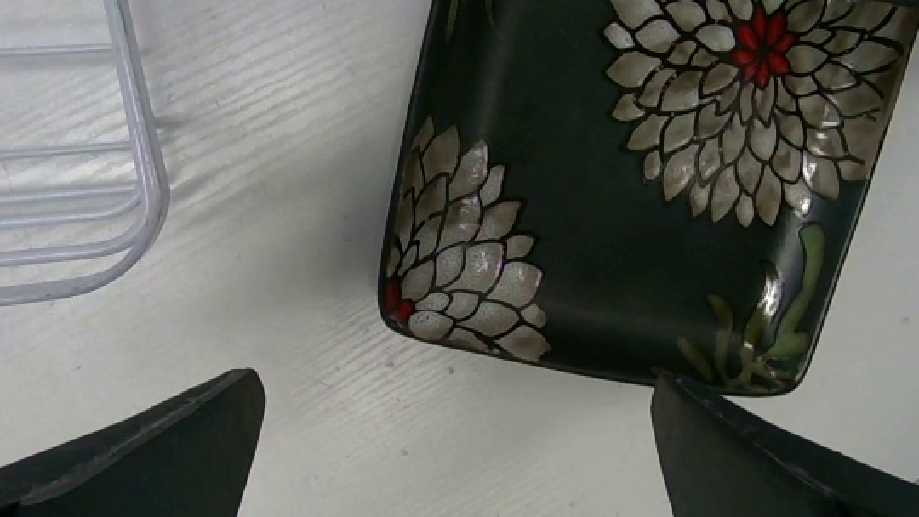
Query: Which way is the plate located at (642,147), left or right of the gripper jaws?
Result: Right
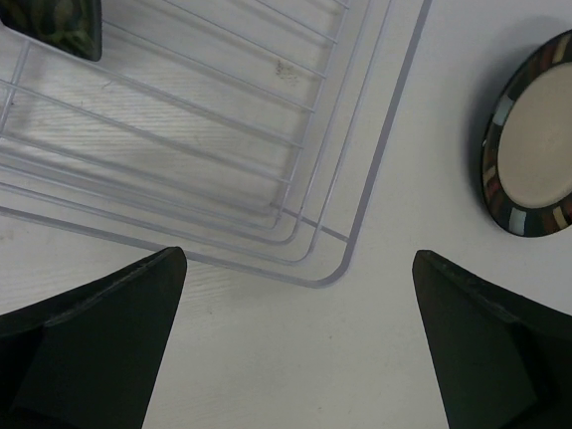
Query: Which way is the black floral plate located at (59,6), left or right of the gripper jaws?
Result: Left
